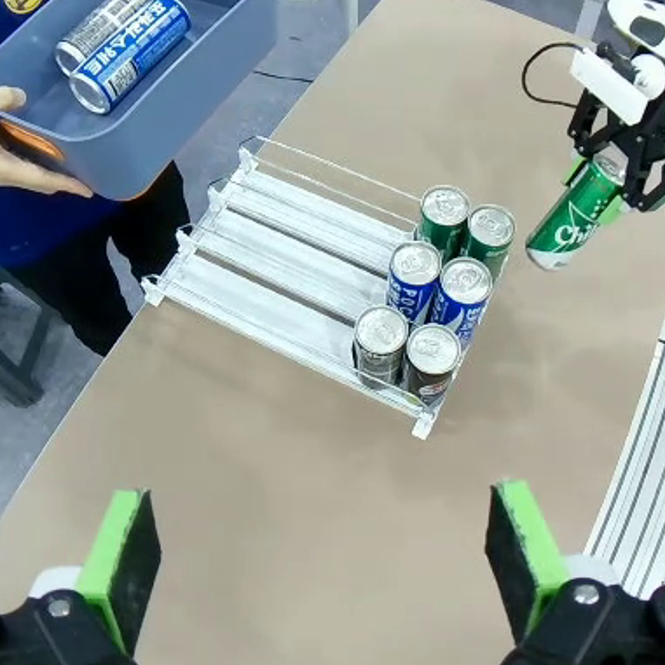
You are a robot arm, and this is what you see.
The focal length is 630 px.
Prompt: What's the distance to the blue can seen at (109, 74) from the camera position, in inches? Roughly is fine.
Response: The blue can seen at (109, 74) sits about 21 inches away.

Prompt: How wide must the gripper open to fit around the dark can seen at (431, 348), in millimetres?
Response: Around 49 millimetres, I'd say.

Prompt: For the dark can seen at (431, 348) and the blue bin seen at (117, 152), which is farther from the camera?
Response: The more distant is the dark can.

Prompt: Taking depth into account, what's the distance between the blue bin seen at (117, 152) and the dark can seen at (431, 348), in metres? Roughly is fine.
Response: Roughly 0.34 metres in a straight line.

